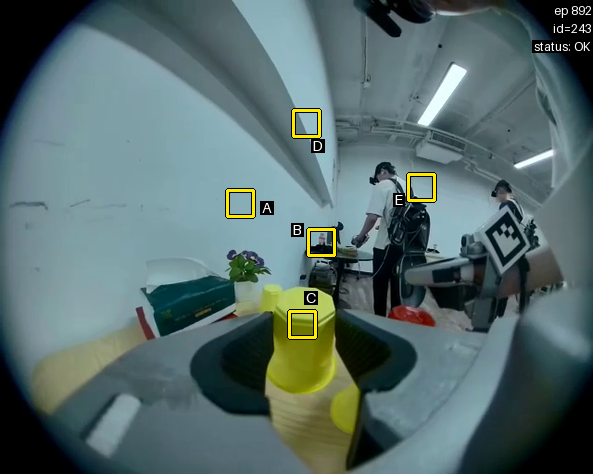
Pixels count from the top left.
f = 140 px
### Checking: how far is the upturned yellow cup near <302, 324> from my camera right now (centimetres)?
9.9cm

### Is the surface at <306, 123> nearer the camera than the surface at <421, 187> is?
Yes

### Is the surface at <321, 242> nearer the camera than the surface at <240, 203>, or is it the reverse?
The surface at <240, 203>

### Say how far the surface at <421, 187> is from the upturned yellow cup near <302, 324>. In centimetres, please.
378.5cm

